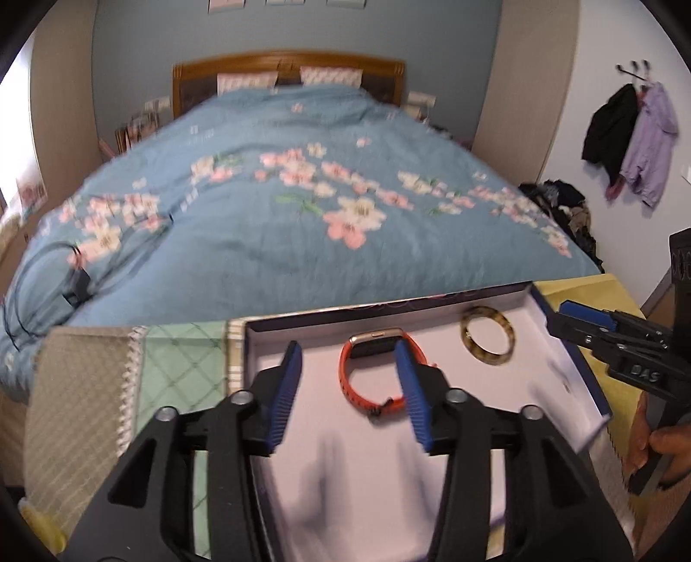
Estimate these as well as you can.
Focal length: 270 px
depth of the blue floral cover at (302,208):
430 mm.
proximity winner the dark-rimmed box at (389,305) vs the surface at (534,240):
The dark-rimmed box at (389,305).
distance from camera to the surface at (182,315):
286 mm.
range to the surface at (445,412):
71 mm.
direct distance the blue floral cover at (302,208)–the green checked cloth at (177,363):
323 mm.
